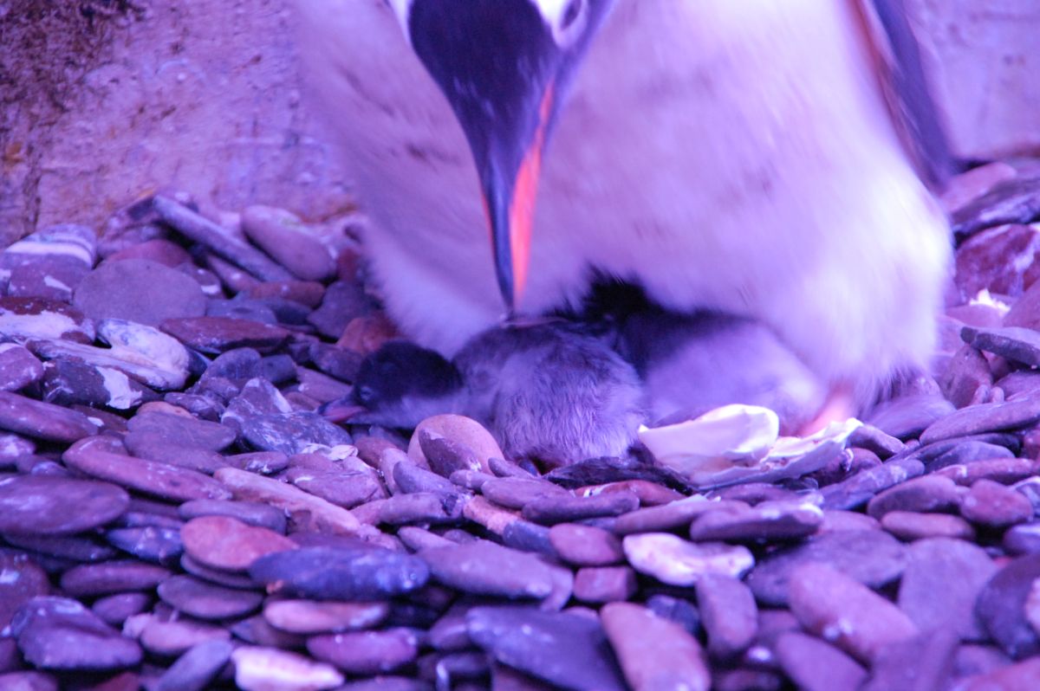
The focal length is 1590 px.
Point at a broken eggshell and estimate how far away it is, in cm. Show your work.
Pixel: (740, 446)
Opposite edges: (646, 448), (842, 446)
Size in pixels = sqrt((842 - 646)^2 + (448 - 446)^2) = 196 px
Real size: about 7.0 cm
Depth = focal length * real size / size in pixels = 1590 * 7.0 / 196 = 56.8 cm
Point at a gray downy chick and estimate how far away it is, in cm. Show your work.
Pixel: (514, 391)
Opposite edges: (358, 376), (641, 401)
Size in pixels = sqrt((641 - 358)^2 + (401 - 376)^2) = 284 px
Real size: about 11.9 cm
Depth = focal length * real size / size in pixels = 1590 * 11.9 / 284 = 66.6 cm
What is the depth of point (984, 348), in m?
0.644
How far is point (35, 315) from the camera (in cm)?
68.6
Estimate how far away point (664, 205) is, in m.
0.602
